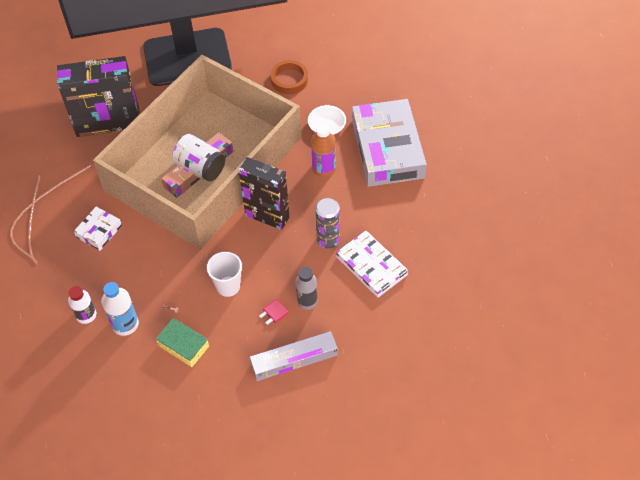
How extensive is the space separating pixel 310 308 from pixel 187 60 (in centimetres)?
81.4

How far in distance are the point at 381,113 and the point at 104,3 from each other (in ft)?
2.377

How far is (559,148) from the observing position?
2345mm

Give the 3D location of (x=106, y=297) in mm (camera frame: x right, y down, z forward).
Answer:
(-444, 120, 1987)

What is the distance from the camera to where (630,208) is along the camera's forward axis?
2243 mm

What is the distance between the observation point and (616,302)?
2.107 metres

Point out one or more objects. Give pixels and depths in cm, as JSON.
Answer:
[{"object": "box", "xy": [97, 228], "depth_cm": 220.8}]

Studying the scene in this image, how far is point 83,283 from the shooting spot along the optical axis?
85.07 inches

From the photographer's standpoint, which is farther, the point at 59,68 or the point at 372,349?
the point at 59,68

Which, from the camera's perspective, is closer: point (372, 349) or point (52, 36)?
point (372, 349)

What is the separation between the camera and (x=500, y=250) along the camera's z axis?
7.175ft

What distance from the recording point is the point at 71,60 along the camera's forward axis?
2539mm

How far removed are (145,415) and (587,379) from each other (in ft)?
3.044

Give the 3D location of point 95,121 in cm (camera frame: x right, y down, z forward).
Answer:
(-55.4, -29.2, 235.7)

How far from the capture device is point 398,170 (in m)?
2.258

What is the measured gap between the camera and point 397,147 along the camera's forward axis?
2285 mm

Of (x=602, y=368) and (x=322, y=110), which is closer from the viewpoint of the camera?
(x=602, y=368)

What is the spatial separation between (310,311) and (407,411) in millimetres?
312
